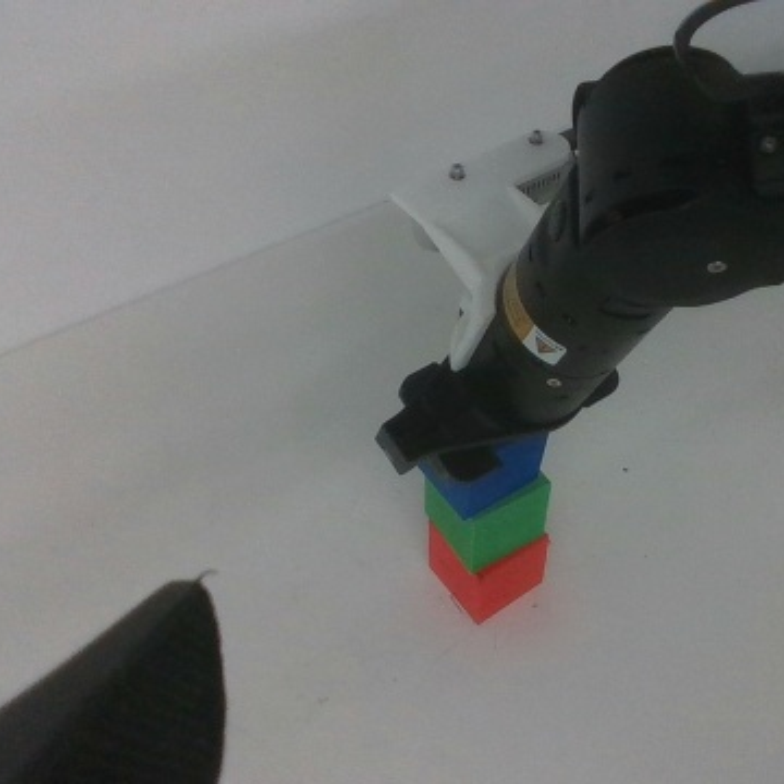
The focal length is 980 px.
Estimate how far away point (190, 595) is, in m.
0.11
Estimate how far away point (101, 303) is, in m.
0.75
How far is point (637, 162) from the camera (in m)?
0.28
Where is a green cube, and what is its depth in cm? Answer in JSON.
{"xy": [484, 536], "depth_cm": 52.6}
